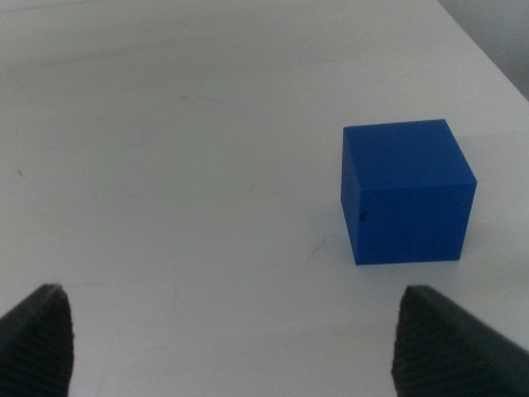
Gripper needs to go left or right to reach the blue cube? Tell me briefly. My answer: right.
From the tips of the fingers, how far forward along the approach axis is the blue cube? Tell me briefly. 138 mm.
